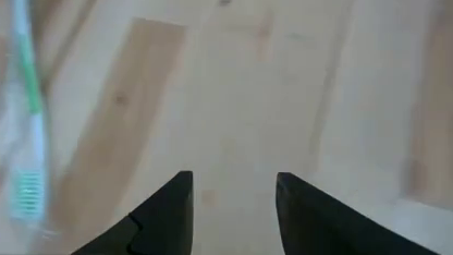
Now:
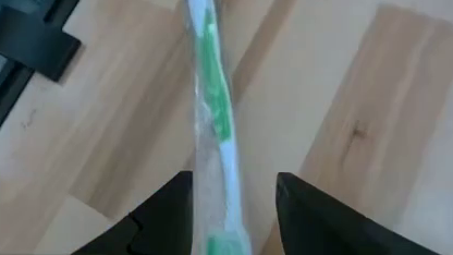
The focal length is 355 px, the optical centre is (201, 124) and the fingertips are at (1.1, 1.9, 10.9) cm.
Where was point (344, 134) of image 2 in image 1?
[110, 101]
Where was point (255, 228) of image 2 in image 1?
[53, 168]
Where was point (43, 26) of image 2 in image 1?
out of view
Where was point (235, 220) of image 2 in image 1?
[38, 163]
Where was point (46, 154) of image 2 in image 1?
out of view
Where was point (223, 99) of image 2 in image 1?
[33, 90]
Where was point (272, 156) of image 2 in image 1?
[67, 121]
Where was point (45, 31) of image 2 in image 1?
out of view
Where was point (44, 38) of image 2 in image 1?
out of view
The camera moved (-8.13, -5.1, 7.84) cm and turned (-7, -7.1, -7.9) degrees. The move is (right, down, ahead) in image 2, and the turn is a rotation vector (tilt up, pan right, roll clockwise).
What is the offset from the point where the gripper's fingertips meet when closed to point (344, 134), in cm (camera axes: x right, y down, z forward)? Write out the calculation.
In image 1: (110, 101)
Lens distortion: small
Corrected for the turn = (110, 101) rotated by (7, 7.1, 7.9) degrees = (161, 49)
Disparity in x = 161 - 344 = -183 px
Pixels from centre = 161 - 201 = -40 px
Depth = (focal length * move right - pixels from centre * move ahead) / disparity = (355 * (-8.13) - (-40) * 7.84) / (-183) = (-2886.15 - (-313.6)) / (-183) = -2572.55 / (-183) = 14.1 cm
Right of the camera = (x - centre x) * depth / focal length = (344 - 201) * 14.1 / 355 = 5.7 cm
Down from the camera = (y - centre y) * depth / focal length = (134 - 124) * 14.1 / 355 = 0.4 cm
From the fingertips = (right, down, depth) - fingertips = (5.7, 0.4, 14.1) - (1.1, 1.9, 10.9) = (4.6, -1.5, 3.2) cm
Is that point where the fingertips would close? no
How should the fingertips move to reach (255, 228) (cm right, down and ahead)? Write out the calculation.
In image 1: (53, 168)
Lens distortion: small
Corrected for the turn = (53, 168) rotated by (7, 7.1, 7.9) degrees = (101, 107)
Disparity in x = 101 - 255 = -154 px
Pixels from centre = 101 - 201 = -100 px
Depth = (focal length * move right - pixels from centre * move ahead) / disparity = (355 * (-8.13) - (-100) * 7.84) / (-154) = (-2886.15 - (-784)) / (-154) = -2102.15 / (-154) = 13.7 cm
Right of the camera = (x - centre x) * depth / focal length = (255 - 201) * 13.7 / 355 = 2.1 cm
Down from the camera = (y - centre y) * depth / focal length = (228 - 124) * 13.7 / 355 = 4.0 cm
From the fingertips = (right, down, depth) - fingertips = (2.1, 4.0, 13.7) - (1.1, 1.9, 10.9) = (1.0, 2.1, 2.8) cm
Is that point where the fingertips would close? no
